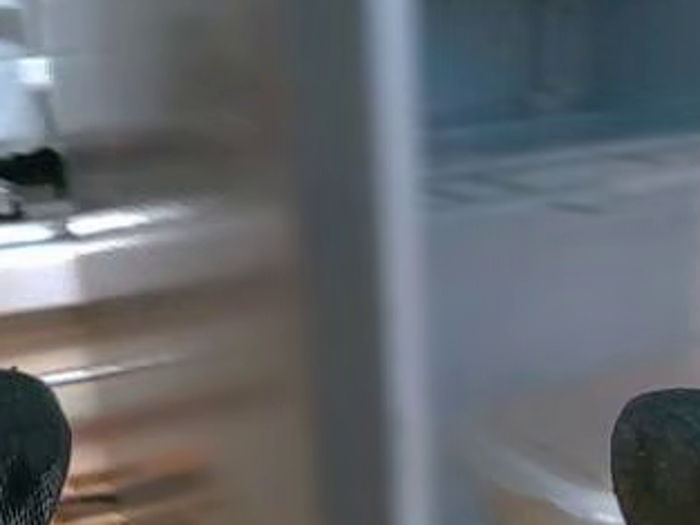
pixel (36, 36) camera depth: 35.2 inches
greater camera distance (pixel (36, 175), pixel (305, 48)): Pixel (36, 175)
d(pixel (305, 48), pixel (36, 36)): 30.5 inches
range to pixel (36, 450): 3.6 inches
